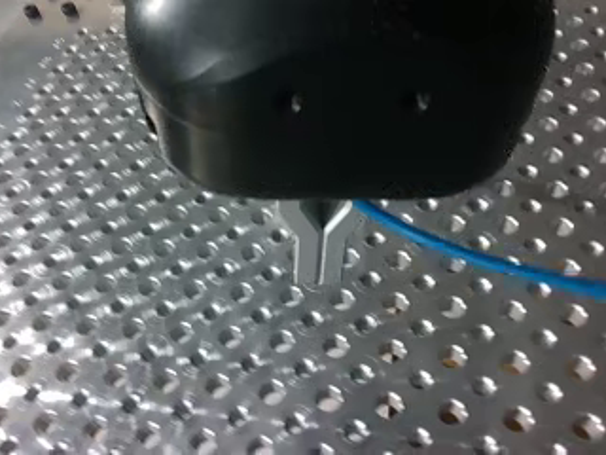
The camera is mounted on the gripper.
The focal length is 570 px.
ok so the spot at (207, 393) and the spot at (55, 308), which one is further away from the camera in this shot The spot at (55, 308).
So how far away from us is the spot at (262, 393) in this picture (cm)? 20.3 centimetres.
Work out whether the spot at (455, 309) or the spot at (499, 433) is the more distant one. The spot at (455, 309).
Checking: how far is the spot at (146, 366) from my camera right now (cm)? 21.3 centimetres.
Distance of the spot at (464, 321) from the lens (cm)? 21.0 centimetres.
